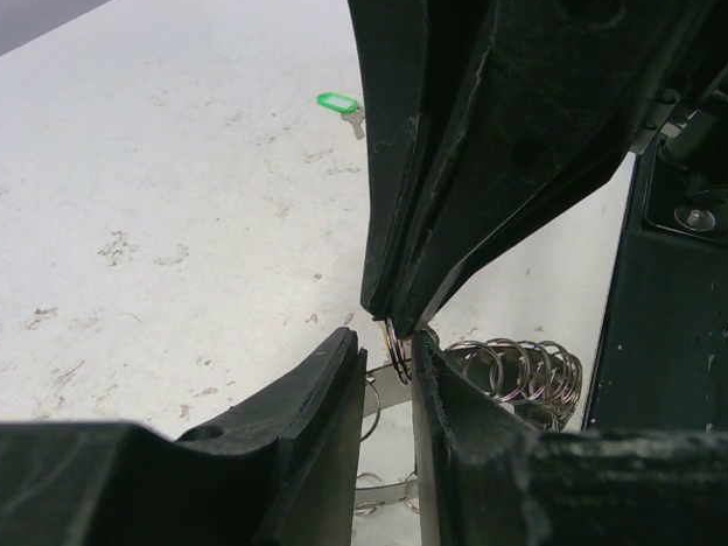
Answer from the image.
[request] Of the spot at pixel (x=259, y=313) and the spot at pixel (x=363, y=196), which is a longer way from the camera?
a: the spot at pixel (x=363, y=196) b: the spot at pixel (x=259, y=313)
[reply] a: the spot at pixel (x=363, y=196)
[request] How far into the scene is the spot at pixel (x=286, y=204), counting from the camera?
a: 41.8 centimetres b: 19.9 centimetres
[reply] a: 41.8 centimetres
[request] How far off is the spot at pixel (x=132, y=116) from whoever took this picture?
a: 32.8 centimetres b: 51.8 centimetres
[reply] b: 51.8 centimetres
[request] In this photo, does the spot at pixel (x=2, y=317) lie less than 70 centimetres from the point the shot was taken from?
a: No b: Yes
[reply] b: Yes
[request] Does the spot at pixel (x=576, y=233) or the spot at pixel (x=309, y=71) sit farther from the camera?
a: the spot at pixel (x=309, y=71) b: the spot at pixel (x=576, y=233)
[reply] a: the spot at pixel (x=309, y=71)
